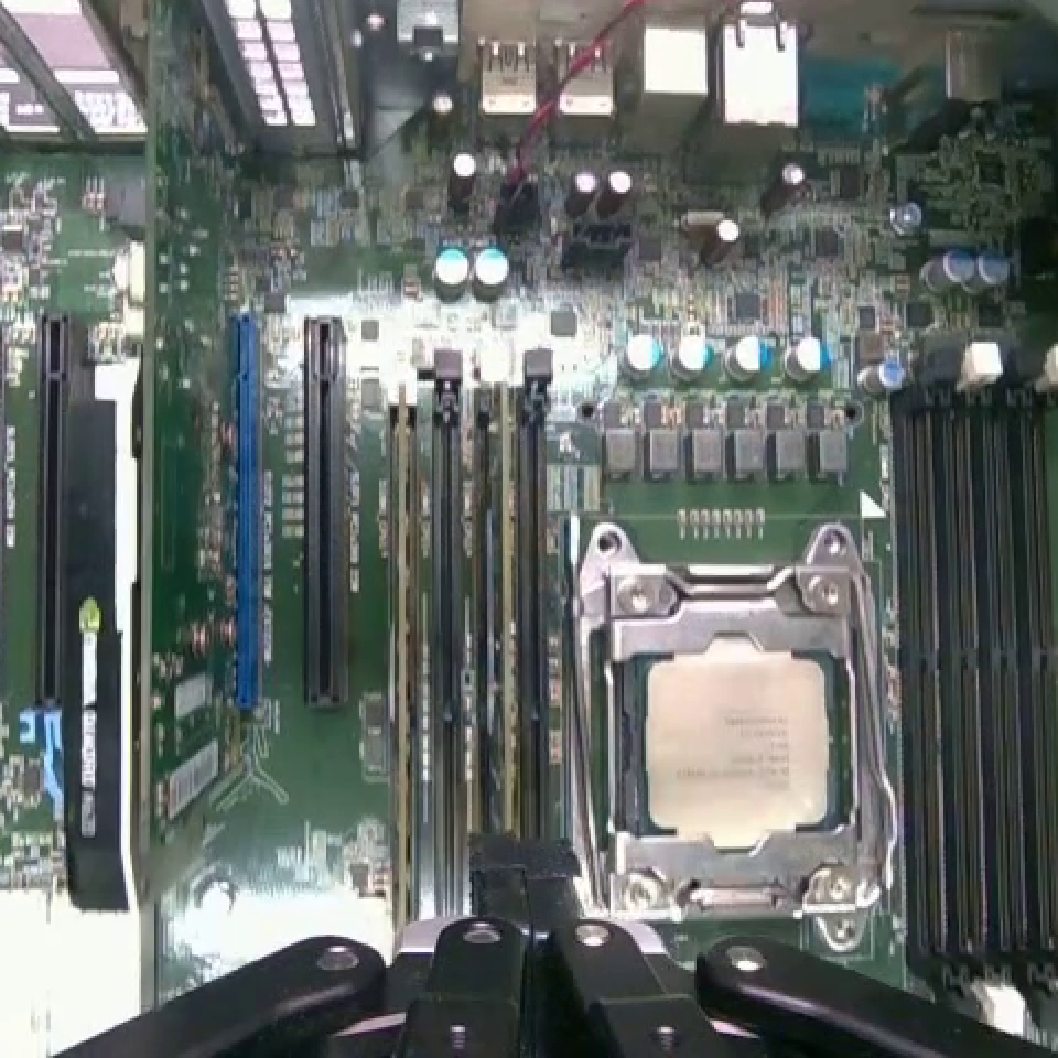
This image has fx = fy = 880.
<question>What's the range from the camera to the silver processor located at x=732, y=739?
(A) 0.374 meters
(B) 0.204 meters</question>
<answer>(B) 0.204 meters</answer>
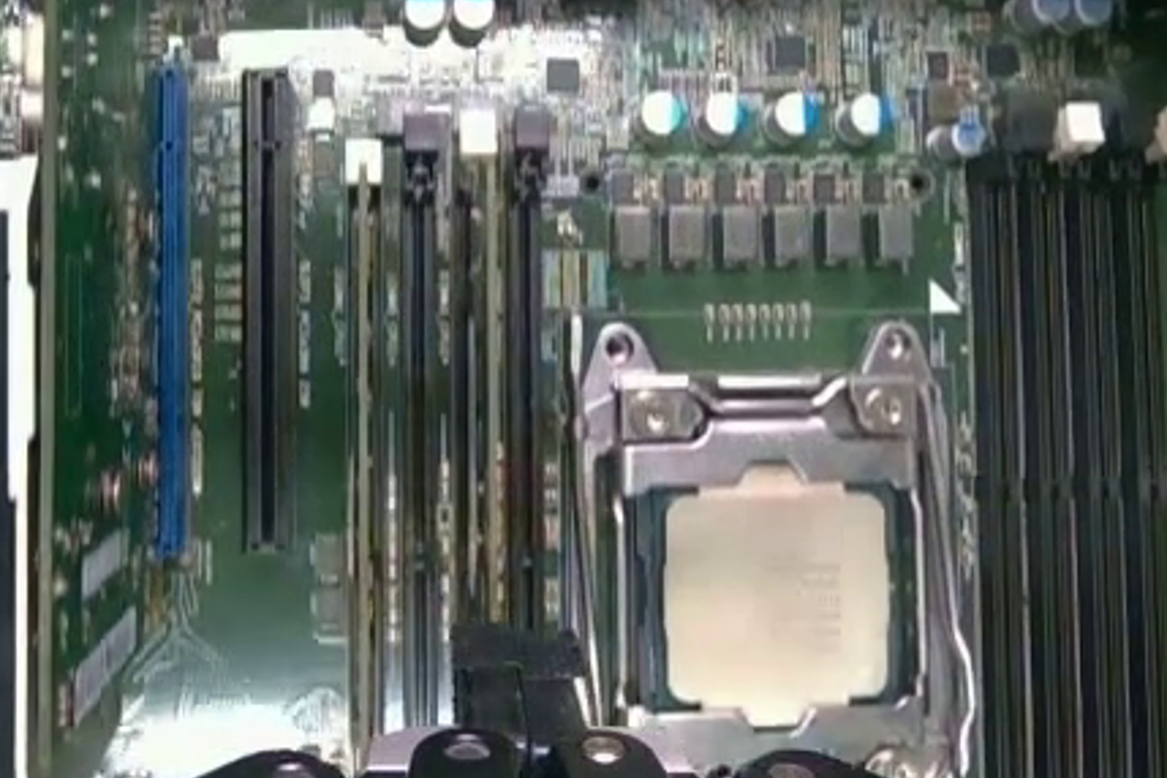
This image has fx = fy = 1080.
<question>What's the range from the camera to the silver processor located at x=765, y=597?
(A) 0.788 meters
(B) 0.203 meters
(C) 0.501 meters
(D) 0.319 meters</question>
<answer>(B) 0.203 meters</answer>
